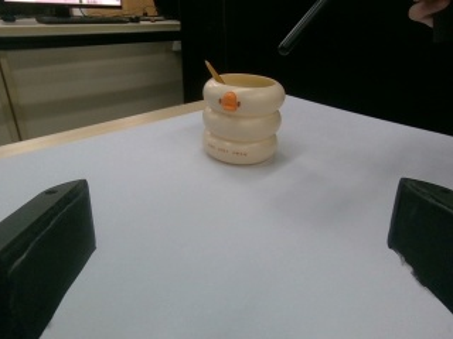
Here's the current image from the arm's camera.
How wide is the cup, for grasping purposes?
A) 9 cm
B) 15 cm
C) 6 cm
A) 9 cm
